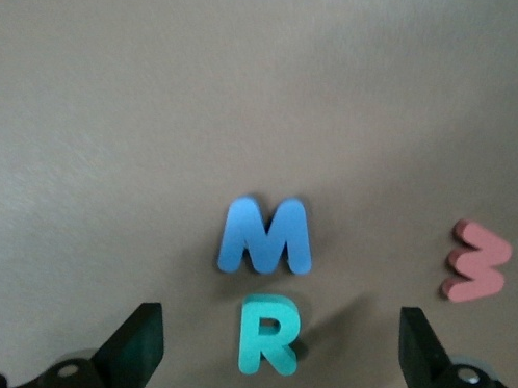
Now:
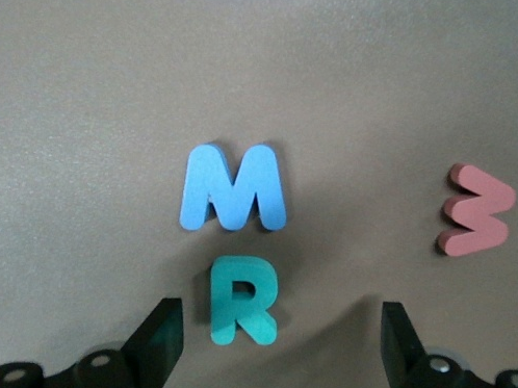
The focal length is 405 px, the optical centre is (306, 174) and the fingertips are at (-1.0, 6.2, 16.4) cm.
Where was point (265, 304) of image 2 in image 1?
[288, 339]
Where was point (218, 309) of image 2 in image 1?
[246, 342]
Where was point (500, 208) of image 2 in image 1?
[498, 261]
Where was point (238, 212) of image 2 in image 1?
[270, 258]
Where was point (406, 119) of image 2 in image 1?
[418, 179]
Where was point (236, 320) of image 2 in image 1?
[261, 352]
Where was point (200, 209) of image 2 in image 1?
[236, 254]
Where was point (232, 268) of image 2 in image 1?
[260, 306]
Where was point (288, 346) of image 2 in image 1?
[307, 377]
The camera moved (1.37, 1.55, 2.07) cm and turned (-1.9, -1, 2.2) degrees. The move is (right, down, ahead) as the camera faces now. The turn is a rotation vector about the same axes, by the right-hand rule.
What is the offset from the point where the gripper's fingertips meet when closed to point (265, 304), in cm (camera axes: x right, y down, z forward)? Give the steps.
Match in image 1: (288, 339)
Lens distortion: small
Corrected for the turn = (288, 339) rotated by (1.9, 1, -2.2) degrees = (301, 324)
Disparity in x = 301 - 265 = 36 px
Pixels from centre = 301 - 306 = -5 px
Depth = (focal length * move right - pixels from centre * move ahead) / disparity = (405 * 1.37 - (-5) * 2.07) / 36 = (554.85 - (-10.35)) / 36 = 565.2 / 36 = 15.7 cm
Right of the camera = (x - centre x) * depth / focal length = (265 - 306) * 15.7 / 405 = -1.6 cm
Down from the camera = (y - centre y) * depth / focal length = (304 - 174) * 15.7 / 405 = 5.0 cm
From the fingertips = (right, down, depth) - fingertips = (-1.6, 5.0, 15.7) - (-1.0, 6.2, 16.4) = (-0.6, -1.2, -0.7) cm
Between the fingers? maybe
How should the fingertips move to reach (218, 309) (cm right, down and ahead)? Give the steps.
Match in image 1: (246, 342)
Lens distortion: small
Corrected for the turn = (246, 342) rotated by (1.9, 1, -2.2) degrees = (260, 328)
Disparity in x = 260 - 218 = 42 px
Pixels from centre = 260 - 306 = -46 px
Depth = (focal length * move right - pixels from centre * move ahead) / disparity = (405 * 1.37 - (-46) * 2.07) / 42 = (554.85 - (-95.22)) / 42 = 650.07 / 42 = 15.5 cm
Right of the camera = (x - centre x) * depth / focal length = (218 - 306) * 15.5 / 405 = -3.4 cm
Down from the camera = (y - centre y) * depth / focal length = (309 - 174) * 15.5 / 405 = 5.2 cm
From the fingertips = (right, down, depth) - fingertips = (-3.4, 5.2, 15.5) - (-1.0, 6.2, 16.4) = (-2.4, -1.0, -0.9) cm
Between the fingers? maybe
